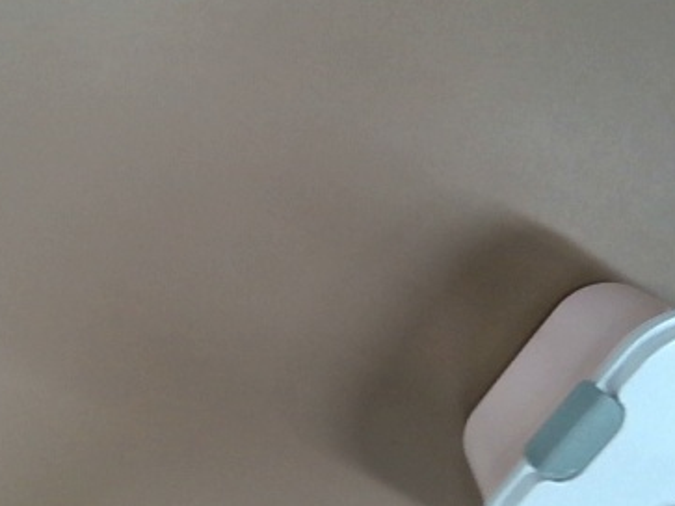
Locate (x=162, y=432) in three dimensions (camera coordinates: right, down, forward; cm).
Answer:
(-14.8, 15.2, 59.0)

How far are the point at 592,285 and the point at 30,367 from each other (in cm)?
46.1

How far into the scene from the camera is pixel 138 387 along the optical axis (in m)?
0.577

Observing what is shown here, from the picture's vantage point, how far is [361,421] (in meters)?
0.611

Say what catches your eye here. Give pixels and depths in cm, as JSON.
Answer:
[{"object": "pink tub", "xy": [551, 367], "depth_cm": 52.7}]

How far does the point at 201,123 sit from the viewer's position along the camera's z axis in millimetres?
529

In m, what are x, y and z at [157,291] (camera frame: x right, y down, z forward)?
(-0.143, 0.030, 0.557)

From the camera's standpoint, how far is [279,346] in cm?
58.4

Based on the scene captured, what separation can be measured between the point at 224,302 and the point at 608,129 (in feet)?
1.051

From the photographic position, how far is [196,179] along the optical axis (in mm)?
539

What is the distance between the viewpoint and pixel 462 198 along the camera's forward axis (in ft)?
1.873

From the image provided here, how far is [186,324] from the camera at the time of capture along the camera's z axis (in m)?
0.568

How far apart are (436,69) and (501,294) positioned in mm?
185

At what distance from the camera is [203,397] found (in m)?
0.586

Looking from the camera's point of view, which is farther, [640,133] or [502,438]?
[640,133]

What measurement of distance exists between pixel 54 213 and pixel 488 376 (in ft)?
1.230

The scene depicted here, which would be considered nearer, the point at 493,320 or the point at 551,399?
the point at 551,399

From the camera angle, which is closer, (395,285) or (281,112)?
(281,112)
